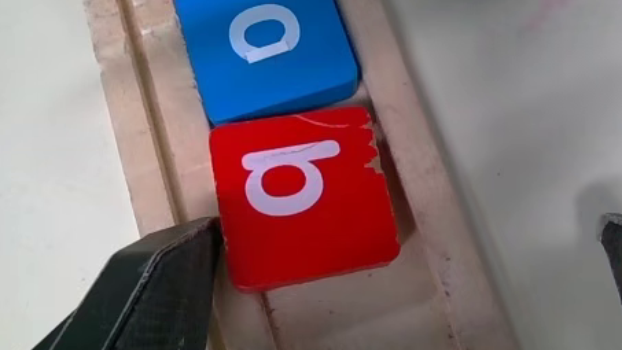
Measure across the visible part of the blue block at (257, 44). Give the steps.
Actual span: about 3.3 cm
Edges: (191, 63), (341, 21)
Span in the image = sqrt((341 - 191)^2 + (63 - 21)^2) = 156 px
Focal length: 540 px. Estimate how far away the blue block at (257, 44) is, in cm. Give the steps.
Distance = focal length * actual span / span in the image = 540 * 3.3 / 156 = 11.4 cm
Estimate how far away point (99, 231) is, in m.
0.13
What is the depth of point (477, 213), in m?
0.13
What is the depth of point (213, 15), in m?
0.12
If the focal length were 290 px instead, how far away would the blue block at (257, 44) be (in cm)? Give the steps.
Distance = focal length * actual span / span in the image = 290 * 3.3 / 156 = 6.1 cm
